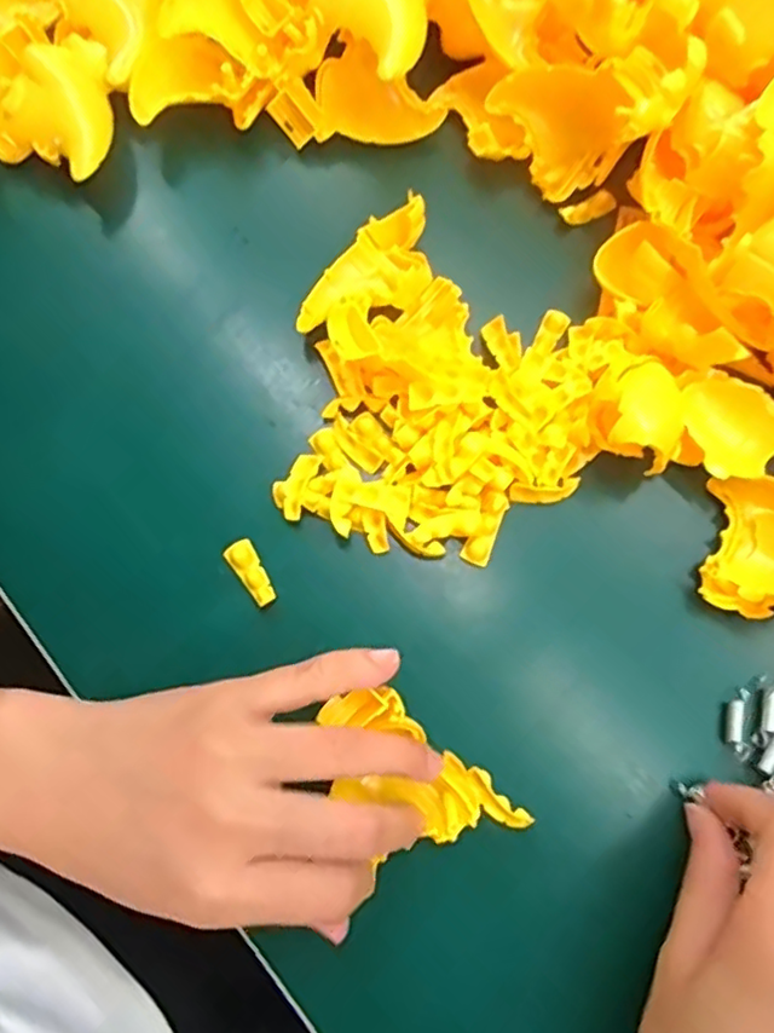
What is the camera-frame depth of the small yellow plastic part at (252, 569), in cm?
29.3
